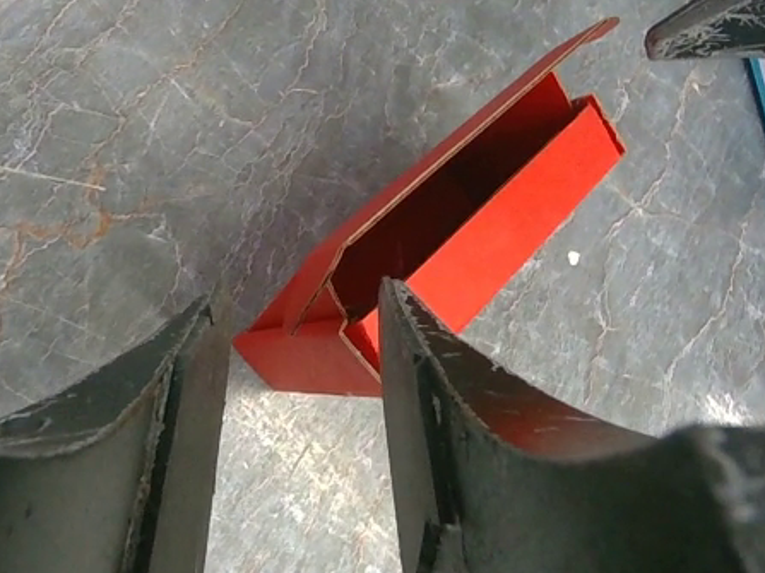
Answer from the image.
Does the hand's line of travel pass the box at (456,247) at a distance of 2 centimetres or less?
Options: Yes | No
No
How far is the box at (456,247) in front of your fingers, counting only the gripper's forward direction?
Options: 13 centimetres | 3 centimetres | 6 centimetres | 26 centimetres
3 centimetres
